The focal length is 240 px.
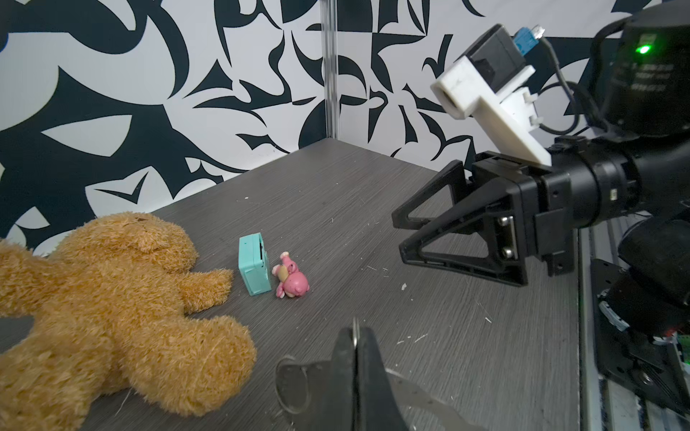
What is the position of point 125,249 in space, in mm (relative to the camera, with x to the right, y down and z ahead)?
(-279, 50, 293)

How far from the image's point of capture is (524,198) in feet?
0.465

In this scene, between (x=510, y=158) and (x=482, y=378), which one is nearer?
(x=510, y=158)

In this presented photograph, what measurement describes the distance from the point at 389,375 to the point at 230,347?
0.166 metres

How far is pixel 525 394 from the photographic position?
0.258m

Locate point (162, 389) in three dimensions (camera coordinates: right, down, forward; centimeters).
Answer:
(-15.7, 14.1, 19.7)

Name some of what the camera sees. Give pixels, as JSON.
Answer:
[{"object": "thin silver keyring", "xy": [356, 328]}]

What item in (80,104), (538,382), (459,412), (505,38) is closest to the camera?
(505,38)

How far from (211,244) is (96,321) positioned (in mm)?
213

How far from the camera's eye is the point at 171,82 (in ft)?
1.624

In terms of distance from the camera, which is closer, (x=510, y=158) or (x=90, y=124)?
(x=510, y=158)

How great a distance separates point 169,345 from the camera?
0.212 meters

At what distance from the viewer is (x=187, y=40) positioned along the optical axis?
494 millimetres

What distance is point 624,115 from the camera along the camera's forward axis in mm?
154

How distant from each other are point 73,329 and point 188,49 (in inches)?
20.22

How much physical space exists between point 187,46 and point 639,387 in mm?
848

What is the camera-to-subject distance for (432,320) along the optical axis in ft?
1.053

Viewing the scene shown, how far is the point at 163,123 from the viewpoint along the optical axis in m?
0.505
